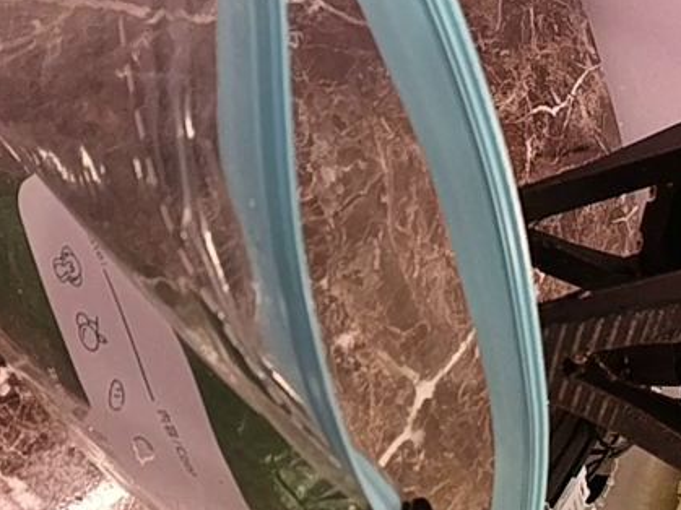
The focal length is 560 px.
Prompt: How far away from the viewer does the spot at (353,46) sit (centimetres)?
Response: 28.1 cm.

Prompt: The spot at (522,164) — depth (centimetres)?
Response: 39.2 cm.

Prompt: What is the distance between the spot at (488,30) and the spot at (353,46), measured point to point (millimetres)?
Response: 148 mm.

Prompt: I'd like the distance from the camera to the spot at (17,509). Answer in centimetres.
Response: 16.2 cm.

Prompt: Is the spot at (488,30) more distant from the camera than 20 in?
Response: No.

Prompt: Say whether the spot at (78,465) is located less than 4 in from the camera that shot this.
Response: No.

